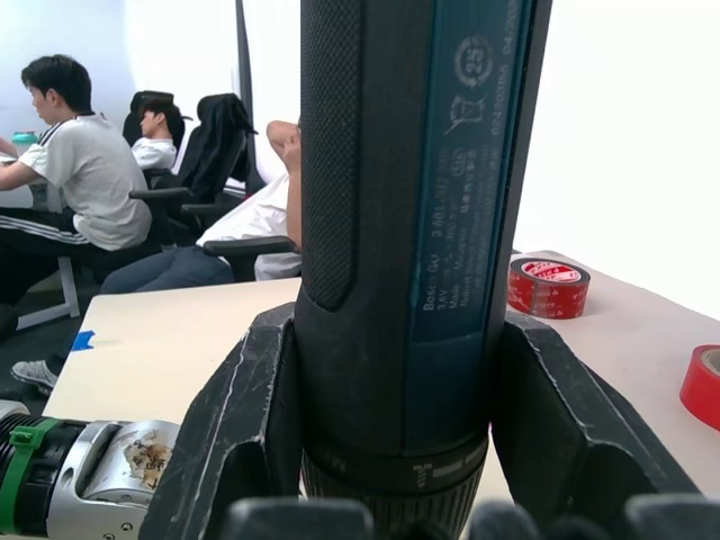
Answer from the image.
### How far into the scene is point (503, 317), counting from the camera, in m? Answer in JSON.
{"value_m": 0.072}

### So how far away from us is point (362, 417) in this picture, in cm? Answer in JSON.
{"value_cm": 6.9}

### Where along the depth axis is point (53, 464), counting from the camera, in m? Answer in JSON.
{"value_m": 0.217}

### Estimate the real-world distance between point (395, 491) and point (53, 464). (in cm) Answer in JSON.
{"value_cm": 22.3}

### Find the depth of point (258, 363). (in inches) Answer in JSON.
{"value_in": 2.6}

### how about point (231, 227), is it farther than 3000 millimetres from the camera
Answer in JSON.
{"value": false}

